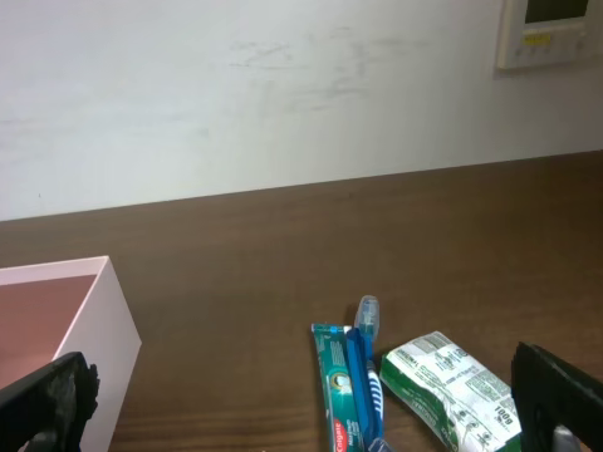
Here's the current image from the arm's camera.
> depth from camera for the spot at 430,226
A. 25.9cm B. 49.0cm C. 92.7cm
B.
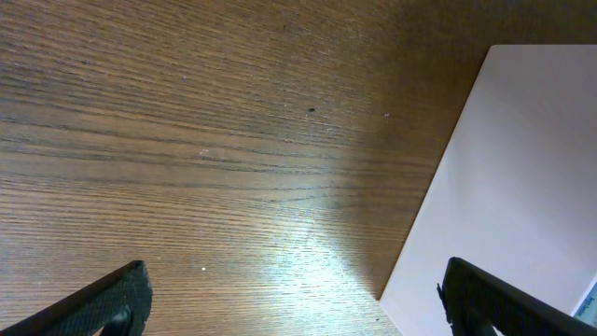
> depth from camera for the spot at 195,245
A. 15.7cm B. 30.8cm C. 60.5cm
A.
